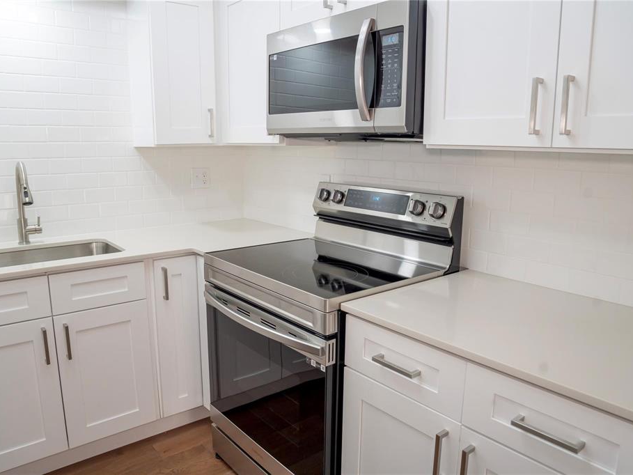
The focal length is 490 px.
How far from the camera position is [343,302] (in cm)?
147

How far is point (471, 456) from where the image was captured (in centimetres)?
119

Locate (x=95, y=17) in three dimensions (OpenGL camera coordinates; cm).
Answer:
(-106, 106, -238)

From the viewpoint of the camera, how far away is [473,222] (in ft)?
5.88

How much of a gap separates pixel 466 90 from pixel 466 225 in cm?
55

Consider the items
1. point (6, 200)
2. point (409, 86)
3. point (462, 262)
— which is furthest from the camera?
point (6, 200)

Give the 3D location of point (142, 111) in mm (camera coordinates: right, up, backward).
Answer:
(-853, 616, -2424)

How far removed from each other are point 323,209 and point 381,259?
0.44 metres

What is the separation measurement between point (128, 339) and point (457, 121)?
1.60 metres

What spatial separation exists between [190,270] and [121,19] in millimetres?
1310

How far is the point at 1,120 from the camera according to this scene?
7.21 ft

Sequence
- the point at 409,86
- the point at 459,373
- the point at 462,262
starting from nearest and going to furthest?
the point at 459,373 → the point at 409,86 → the point at 462,262

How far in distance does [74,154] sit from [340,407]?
179cm

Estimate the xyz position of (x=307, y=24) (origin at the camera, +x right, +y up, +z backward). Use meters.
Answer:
(-0.03, 0.79, -1.82)

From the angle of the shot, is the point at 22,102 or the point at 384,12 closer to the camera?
the point at 384,12

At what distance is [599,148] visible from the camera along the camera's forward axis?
3.88ft

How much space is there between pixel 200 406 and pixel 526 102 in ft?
6.45

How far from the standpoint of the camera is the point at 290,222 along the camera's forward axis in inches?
105

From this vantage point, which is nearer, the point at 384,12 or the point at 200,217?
the point at 384,12

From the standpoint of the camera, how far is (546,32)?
1235mm

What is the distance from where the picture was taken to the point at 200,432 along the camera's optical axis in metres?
2.39

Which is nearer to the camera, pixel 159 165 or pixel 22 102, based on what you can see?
pixel 22 102

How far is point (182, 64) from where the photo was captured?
234 cm
